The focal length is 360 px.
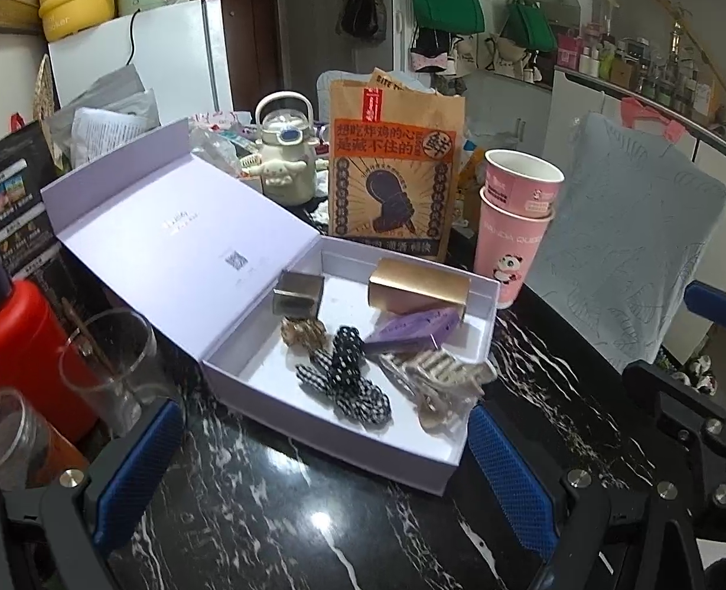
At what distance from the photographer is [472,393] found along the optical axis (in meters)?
0.269

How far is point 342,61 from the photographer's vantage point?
2374mm

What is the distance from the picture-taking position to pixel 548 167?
1.154 feet

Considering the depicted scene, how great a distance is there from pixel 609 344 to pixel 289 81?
3.777m

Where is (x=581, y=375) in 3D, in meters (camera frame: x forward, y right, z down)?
(0.353, 0.252, 0.089)

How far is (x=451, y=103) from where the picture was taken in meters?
0.344

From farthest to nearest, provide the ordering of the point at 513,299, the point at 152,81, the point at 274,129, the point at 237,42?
1. the point at 237,42
2. the point at 152,81
3. the point at 274,129
4. the point at 513,299

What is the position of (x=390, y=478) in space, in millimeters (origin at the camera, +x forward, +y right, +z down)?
(270, 26, 150)

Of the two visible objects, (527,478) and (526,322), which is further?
(526,322)

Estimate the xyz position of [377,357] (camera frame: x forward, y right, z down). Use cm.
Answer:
(36.5, 1.5, 6.3)

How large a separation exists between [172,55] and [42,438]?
99.7 cm

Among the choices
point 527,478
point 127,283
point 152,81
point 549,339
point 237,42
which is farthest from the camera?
point 237,42

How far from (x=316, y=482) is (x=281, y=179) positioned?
456 mm

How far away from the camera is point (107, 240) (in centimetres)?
30.3

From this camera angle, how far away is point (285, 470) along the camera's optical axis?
10.74 inches

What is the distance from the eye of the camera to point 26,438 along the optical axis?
16.0cm

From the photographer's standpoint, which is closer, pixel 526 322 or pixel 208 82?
pixel 526 322

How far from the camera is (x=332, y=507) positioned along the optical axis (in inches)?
9.87

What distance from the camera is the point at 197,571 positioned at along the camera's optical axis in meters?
0.195

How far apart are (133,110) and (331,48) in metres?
2.570

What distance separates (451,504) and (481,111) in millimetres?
2483

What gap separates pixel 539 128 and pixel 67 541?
243.4 cm
